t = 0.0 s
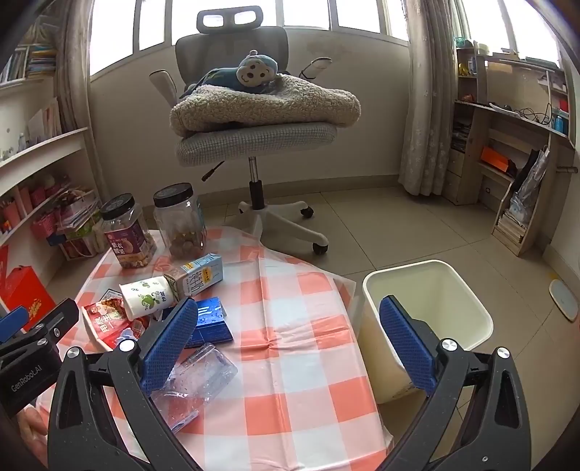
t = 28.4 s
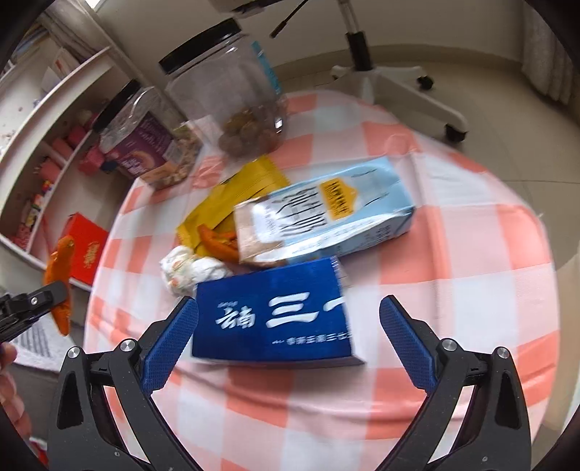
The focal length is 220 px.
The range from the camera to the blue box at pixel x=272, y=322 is 12cm.
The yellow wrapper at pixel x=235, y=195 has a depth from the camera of 20cm.
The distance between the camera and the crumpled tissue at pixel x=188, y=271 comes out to 17cm.
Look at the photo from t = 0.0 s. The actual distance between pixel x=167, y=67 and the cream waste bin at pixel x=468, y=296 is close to 160cm.
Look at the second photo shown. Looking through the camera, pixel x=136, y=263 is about 26cm away.
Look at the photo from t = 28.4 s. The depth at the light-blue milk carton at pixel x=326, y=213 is 14cm.
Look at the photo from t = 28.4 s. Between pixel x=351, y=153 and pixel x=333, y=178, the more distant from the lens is pixel x=351, y=153.
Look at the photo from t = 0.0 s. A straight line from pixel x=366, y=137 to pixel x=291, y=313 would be 131cm long.
